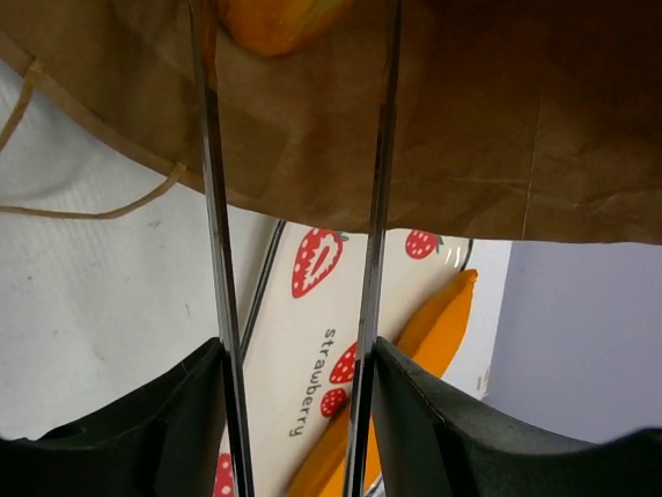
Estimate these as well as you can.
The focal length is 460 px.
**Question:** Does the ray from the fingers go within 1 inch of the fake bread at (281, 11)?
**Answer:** no

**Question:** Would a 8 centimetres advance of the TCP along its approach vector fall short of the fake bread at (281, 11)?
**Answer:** yes

